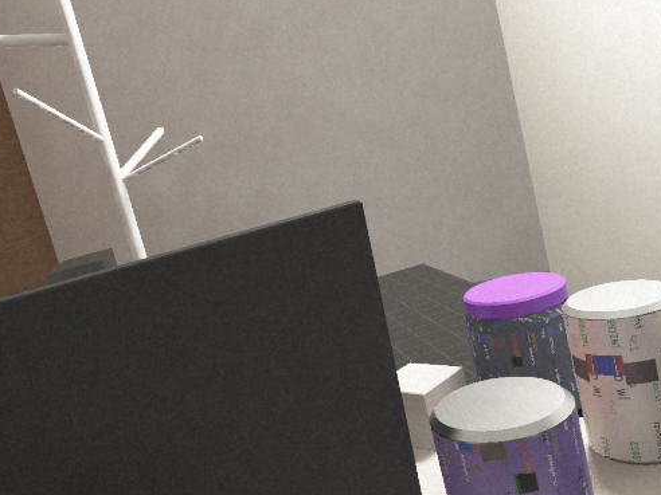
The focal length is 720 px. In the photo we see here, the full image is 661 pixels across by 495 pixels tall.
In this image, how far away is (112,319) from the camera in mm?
377

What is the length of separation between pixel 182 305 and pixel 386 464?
0.165m

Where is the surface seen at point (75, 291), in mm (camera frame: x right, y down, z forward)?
(-135, 24, 369)

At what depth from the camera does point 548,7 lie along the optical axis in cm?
113.0

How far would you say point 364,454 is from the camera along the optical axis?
0.436 m

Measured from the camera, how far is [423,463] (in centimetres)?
56.4

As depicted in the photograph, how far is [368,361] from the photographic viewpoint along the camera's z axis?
1.379 ft

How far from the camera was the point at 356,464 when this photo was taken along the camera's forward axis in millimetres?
437

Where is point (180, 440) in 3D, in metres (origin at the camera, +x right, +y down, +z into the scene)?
(-0.087, 0.112, 0.405)

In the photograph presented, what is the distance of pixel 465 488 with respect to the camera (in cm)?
36.4

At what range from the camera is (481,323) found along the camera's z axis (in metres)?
0.593

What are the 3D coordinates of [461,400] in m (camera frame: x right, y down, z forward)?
(0.071, 0.083, 0.394)

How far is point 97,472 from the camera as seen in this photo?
398 mm
